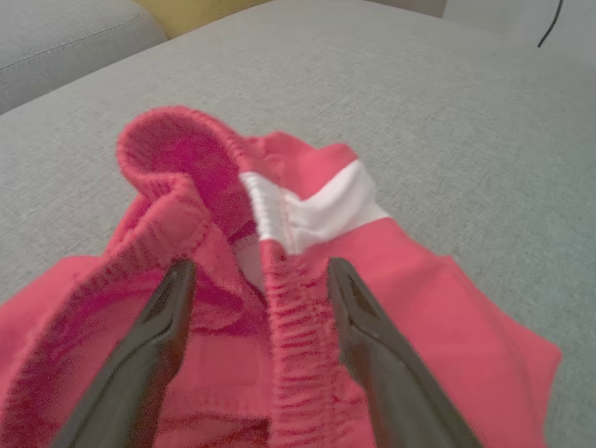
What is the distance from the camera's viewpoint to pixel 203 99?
28.3 cm

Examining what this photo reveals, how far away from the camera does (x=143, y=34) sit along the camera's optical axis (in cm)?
54.9

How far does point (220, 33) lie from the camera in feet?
1.301

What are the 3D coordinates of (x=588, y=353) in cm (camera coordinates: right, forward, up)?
(13.7, 18.0, -6.1)

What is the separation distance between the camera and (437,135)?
11.11 inches

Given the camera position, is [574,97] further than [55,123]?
Yes

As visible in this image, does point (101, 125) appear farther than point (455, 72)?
No

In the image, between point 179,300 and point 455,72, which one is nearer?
point 179,300

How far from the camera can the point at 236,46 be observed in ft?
1.219

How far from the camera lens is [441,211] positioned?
22.3cm

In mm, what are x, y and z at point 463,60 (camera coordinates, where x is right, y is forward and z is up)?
(168, 395, 167)

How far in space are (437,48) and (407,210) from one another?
0.278 metres

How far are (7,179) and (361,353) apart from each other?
0.230 m

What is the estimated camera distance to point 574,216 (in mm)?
248

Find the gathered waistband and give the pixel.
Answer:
[288,312]

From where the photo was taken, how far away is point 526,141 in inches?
11.71

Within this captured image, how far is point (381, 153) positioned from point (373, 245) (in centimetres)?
13.8

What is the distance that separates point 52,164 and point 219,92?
0.139m
